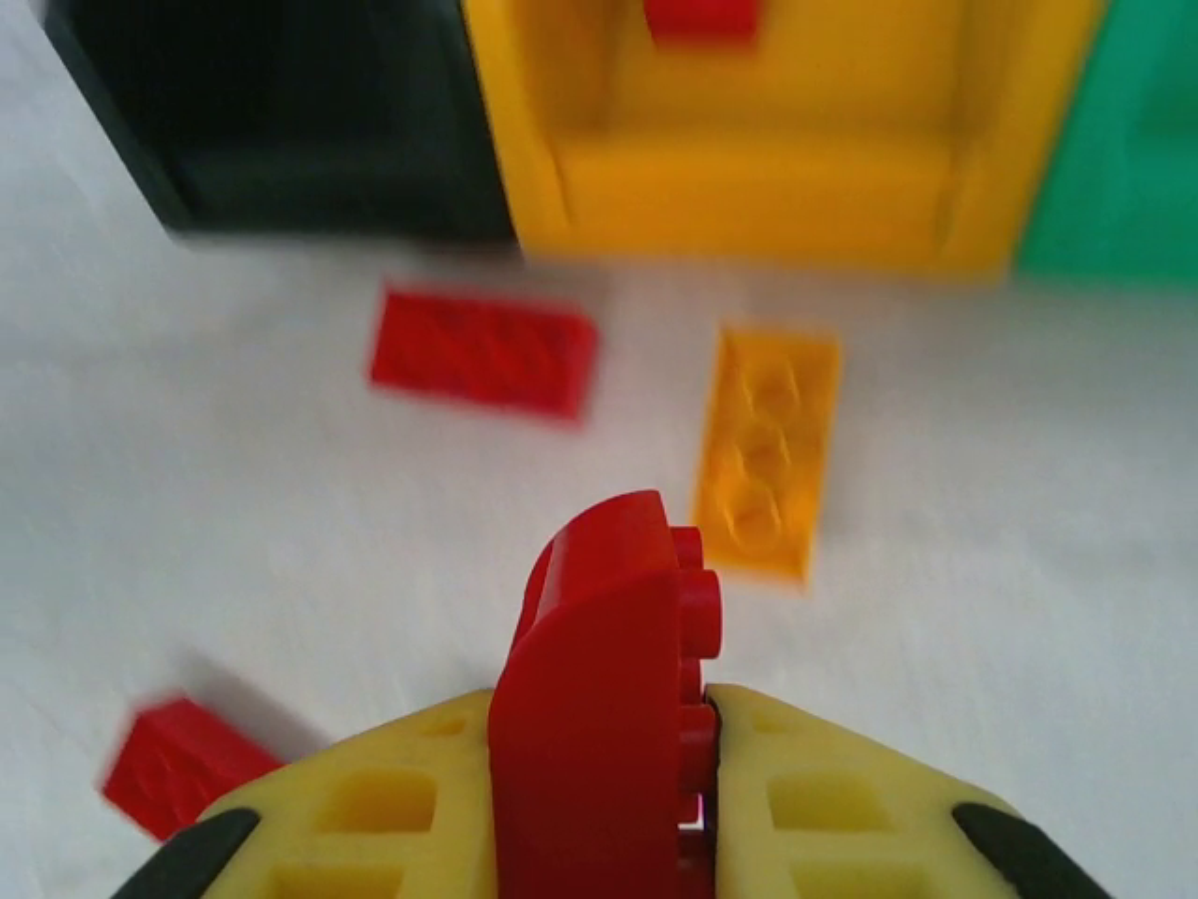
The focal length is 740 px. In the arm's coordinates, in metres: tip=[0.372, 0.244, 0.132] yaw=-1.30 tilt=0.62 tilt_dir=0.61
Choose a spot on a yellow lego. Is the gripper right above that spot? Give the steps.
Yellow lego: at (772, 411)
Where the gripper would land: (602, 729)
Error right in the picture ≈ 0.022 m
Error up in the picture ≈ 0.056 m
Picture right, in the arm's axes = (cos(yaw), sin(yaw)) = (cos(-1.30), sin(-1.30)) = (0.267, -0.964)
Picture up, in the arm's axes = (-sin(yaw), cos(yaw)) = (0.964, 0.267)
Move = error right × picture right + error up × picture up = 0.022 × (0.267, -0.964) + 0.056 × (0.964, 0.267) = (0.060, -0.006) m
Target = tip + move = (0.372, 0.244) + (0.060, -0.006) = (0.432, 0.238) m
Length of the move = √(0.060² + (-0.006)²) = 0.060 m
Lined up (within 0.02 m)? 0.060 ≥ 0.02, so no
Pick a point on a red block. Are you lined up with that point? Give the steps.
Red block: at (180, 759)
Where the gripper would land: (602, 729)
Error right in the picture ≈ -0.162 m
Error up in the picture ≈ -0.042 m
Picture right, in the arm's axes = (cos(yaw), sin(yaw)) = (cos(-1.30), sin(-1.30)) = (0.267, -0.964)
Picture up, in the arm's axes = (-sin(yaw), cos(yaw)) = (0.964, 0.267)
Move = error right × picture right + error up × picture up = -0.162 × (0.267, -0.964) + (-0.042) × (0.964, 0.267) = (-0.084, 0.145) m
Target = tip + move = (0.372, 0.244) + (-0.084, 0.145) = (0.288, 0.389) m
Length of the move = √((-0.084)² + 0.145²) = 0.168 m
Lined up (within 0.02 m)? 0.168 ≥ 0.02, so no
